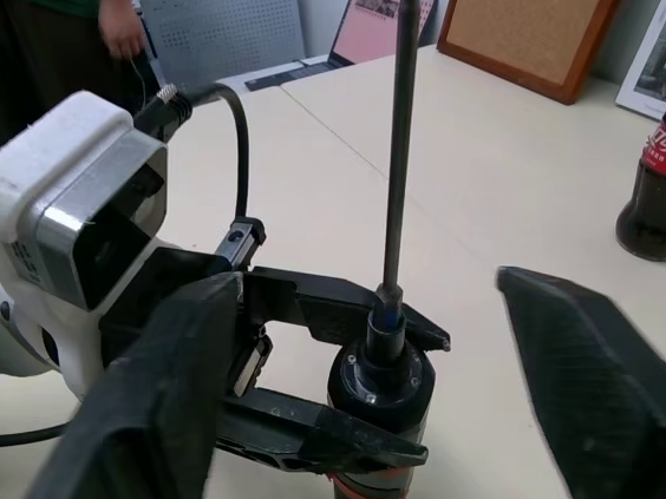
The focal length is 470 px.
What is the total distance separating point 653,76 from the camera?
53.9 cm

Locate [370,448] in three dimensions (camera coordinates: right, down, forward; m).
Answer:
(0.010, 0.053, 0.126)

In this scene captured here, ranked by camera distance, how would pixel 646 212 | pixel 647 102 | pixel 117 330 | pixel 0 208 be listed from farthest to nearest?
pixel 647 102
pixel 646 212
pixel 117 330
pixel 0 208

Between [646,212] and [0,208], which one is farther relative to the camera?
[646,212]

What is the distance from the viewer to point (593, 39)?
564mm

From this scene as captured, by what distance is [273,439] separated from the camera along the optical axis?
13.6 centimetres

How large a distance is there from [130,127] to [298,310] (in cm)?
8.5

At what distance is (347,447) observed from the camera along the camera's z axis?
0.416 feet

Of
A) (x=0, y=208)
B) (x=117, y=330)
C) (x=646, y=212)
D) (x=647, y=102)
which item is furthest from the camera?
(x=647, y=102)

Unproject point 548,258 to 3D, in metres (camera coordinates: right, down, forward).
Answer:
(0.181, 0.008, 0.395)

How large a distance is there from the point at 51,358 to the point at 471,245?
0.333 meters

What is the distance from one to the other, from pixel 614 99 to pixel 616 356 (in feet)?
2.153

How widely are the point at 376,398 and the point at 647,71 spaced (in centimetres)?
59.2

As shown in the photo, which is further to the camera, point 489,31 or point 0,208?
point 489,31

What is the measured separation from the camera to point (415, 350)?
0.149 metres

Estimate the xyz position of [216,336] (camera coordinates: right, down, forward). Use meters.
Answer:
(-0.021, 0.016, 0.084)

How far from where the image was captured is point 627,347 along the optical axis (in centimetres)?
6.8

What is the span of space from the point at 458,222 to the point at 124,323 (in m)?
0.344

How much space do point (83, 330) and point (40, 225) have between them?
49 millimetres

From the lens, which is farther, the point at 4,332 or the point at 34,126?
the point at 4,332

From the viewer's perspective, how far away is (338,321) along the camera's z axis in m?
0.168

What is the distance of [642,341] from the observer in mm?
69

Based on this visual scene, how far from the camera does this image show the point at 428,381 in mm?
146
